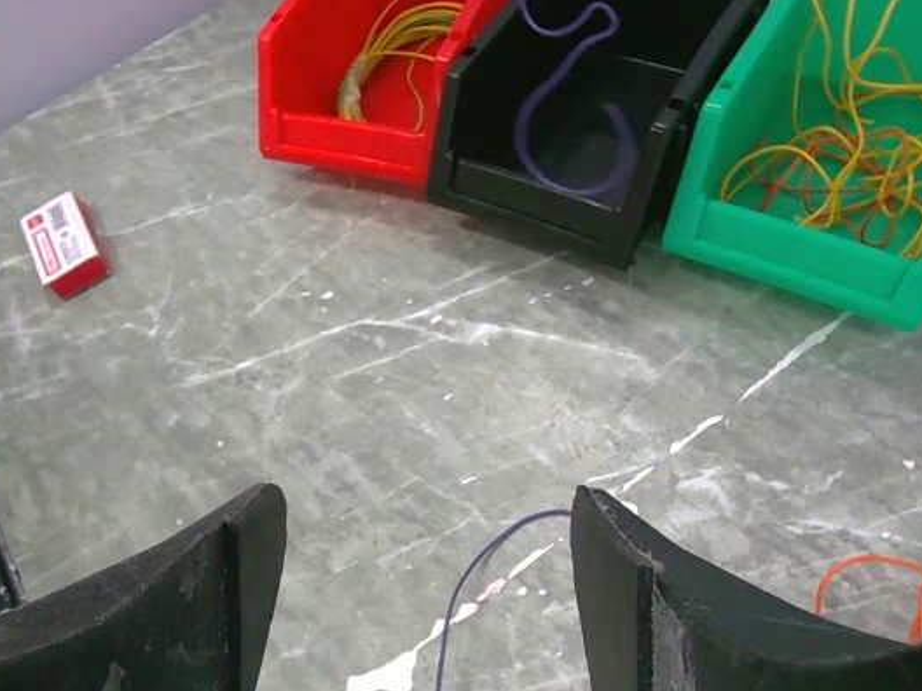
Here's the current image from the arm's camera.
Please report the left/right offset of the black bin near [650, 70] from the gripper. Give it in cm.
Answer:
right: 12.5
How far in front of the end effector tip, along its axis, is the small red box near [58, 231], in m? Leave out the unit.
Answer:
0.307
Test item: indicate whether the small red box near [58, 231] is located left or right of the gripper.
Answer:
left
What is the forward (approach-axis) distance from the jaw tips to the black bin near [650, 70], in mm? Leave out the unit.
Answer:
380
